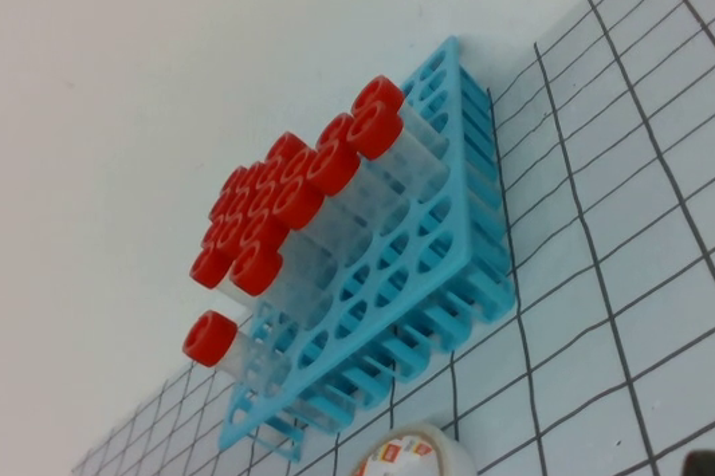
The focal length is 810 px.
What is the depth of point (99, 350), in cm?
71.9
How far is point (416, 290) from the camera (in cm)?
37.6
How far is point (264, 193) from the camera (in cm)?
47.6
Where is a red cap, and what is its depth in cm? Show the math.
Location: (376, 129)
Endpoints: (355, 148), (392, 111)
Size in pixels = sqrt((392 - 355)**2 + (148 - 111)**2) = 52 px
Real size ~ 2.6 cm
Depth = focal length * real size / size in pixels = 810 * 2.6 / 52 = 40.5 cm
